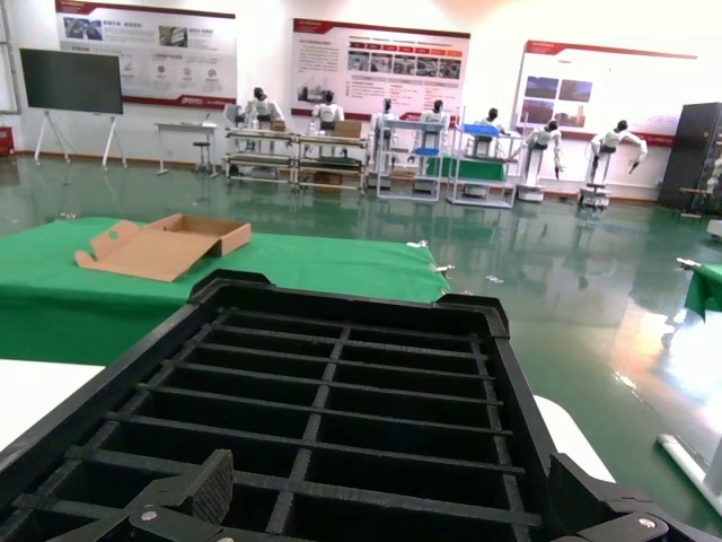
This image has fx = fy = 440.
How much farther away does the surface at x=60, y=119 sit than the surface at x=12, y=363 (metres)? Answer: 6.63 m
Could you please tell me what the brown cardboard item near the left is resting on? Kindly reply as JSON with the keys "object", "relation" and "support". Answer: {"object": "brown cardboard item", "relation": "on", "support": "green cloth"}
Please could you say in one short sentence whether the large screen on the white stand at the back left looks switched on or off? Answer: The large screen looks switched off, as it is dark and blank.
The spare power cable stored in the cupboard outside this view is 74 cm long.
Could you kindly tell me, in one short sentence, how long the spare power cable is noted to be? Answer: The spare power cable is noted to be 74 cm long.
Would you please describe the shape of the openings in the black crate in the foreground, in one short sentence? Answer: The openings in the black crate are rectangular.
